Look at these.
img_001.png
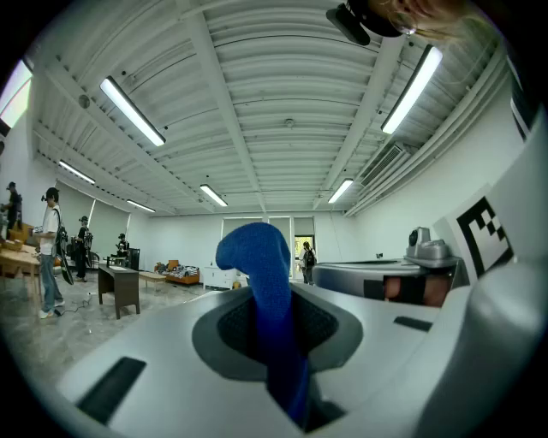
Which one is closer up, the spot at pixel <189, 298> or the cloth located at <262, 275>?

Going with the cloth located at <262, 275>.

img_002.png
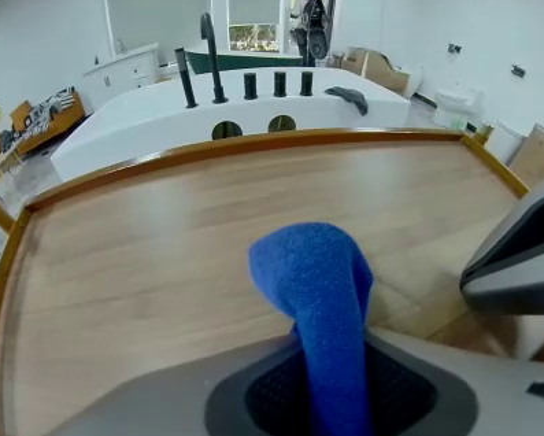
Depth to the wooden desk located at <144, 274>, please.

Maybe 0.15 m.

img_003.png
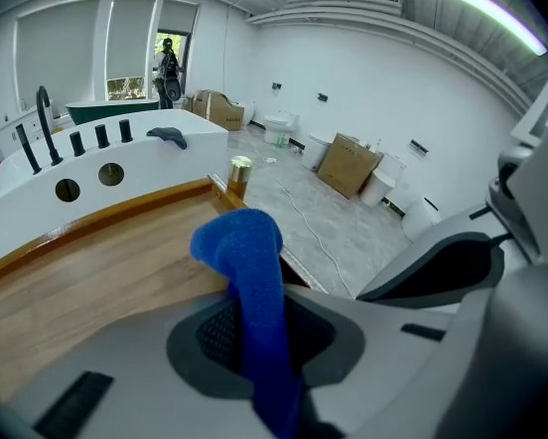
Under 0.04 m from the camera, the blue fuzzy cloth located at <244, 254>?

No

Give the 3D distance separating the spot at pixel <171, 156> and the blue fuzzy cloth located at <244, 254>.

The distance is about 0.73 m.

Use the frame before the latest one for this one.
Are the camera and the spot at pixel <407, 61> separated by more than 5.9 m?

No

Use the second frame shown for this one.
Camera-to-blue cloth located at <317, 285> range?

About 0.09 m.

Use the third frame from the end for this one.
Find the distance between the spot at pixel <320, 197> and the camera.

Close to 3.21 m.

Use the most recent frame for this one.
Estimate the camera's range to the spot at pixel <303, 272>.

About 0.13 m from the camera.

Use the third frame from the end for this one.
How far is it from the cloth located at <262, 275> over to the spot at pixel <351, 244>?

That's roughly 5.05 m.

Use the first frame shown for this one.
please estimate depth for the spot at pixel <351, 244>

Approximately 4.20 m.

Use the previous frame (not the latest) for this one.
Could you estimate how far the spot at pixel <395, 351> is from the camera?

Maybe 0.06 m.

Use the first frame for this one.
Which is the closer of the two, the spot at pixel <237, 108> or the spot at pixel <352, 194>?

The spot at pixel <237, 108> is closest.

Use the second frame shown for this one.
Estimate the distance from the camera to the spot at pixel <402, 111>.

It's roughly 0.76 m from the lens.

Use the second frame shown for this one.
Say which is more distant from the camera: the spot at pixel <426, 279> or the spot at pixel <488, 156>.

That would be the spot at pixel <488, 156>.

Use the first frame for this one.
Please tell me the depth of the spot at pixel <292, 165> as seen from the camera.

The spot at pixel <292, 165> sits about 2.56 m away.

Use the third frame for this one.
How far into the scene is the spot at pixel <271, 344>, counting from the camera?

The depth is 0.07 m.

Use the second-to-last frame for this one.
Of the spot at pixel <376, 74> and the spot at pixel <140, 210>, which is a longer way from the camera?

The spot at pixel <376, 74> is the more distant one.

